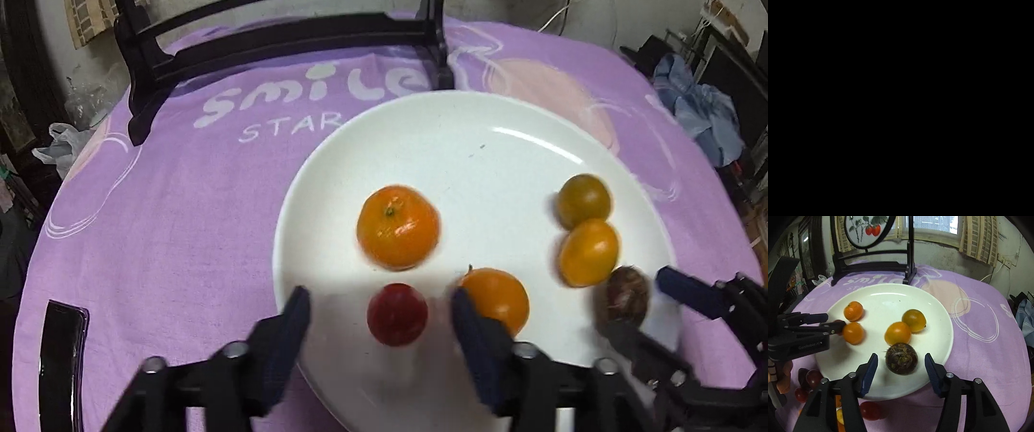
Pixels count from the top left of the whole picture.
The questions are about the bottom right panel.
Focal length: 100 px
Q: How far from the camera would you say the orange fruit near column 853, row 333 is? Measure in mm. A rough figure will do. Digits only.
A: 152
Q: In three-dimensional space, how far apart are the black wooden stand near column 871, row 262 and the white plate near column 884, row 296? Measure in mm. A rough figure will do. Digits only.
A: 209
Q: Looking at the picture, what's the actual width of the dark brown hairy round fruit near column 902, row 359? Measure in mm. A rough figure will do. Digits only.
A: 42
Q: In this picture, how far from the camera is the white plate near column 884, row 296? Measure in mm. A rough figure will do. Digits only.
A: 248
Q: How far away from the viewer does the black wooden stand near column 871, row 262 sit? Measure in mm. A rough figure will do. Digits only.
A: 328
